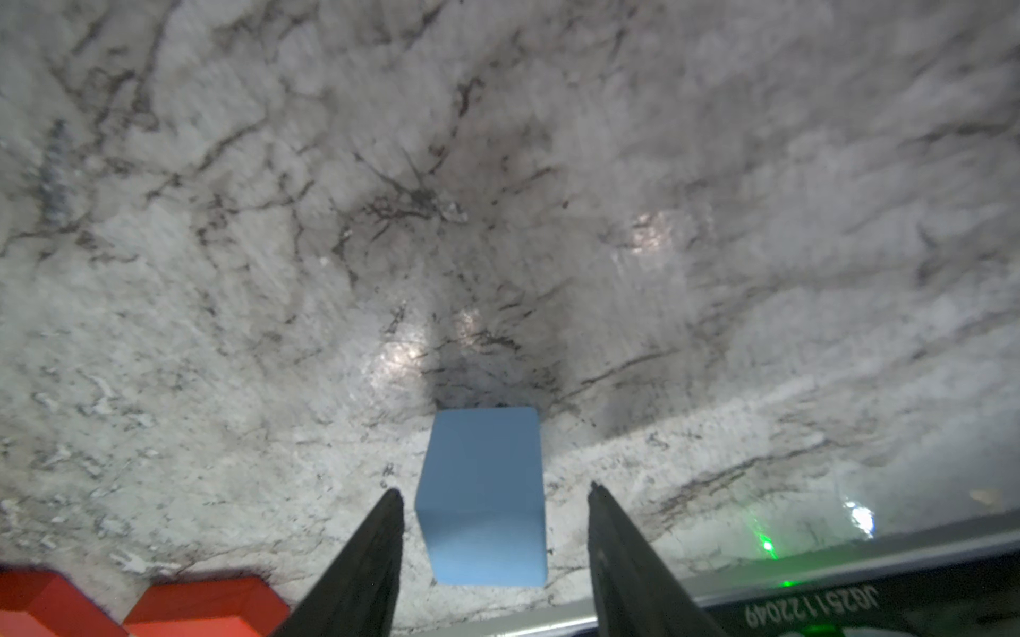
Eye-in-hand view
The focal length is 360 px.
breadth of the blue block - 2.9 cm
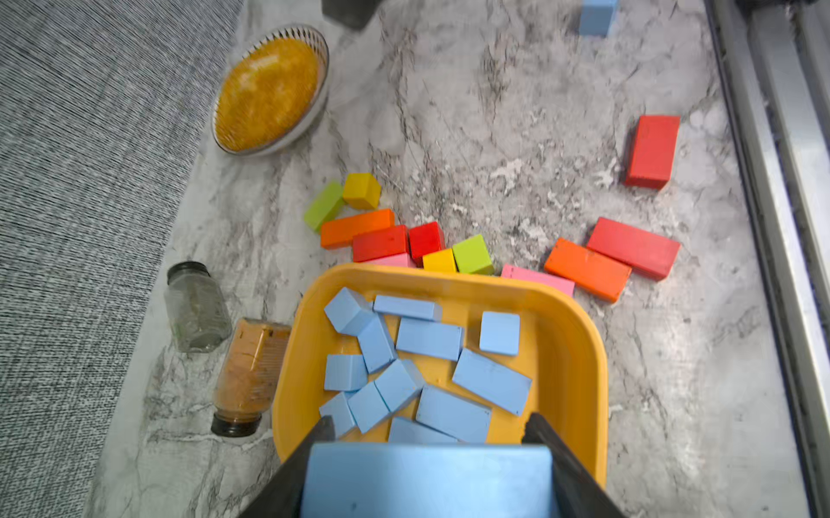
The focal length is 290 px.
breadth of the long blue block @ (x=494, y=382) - 2.8 cm
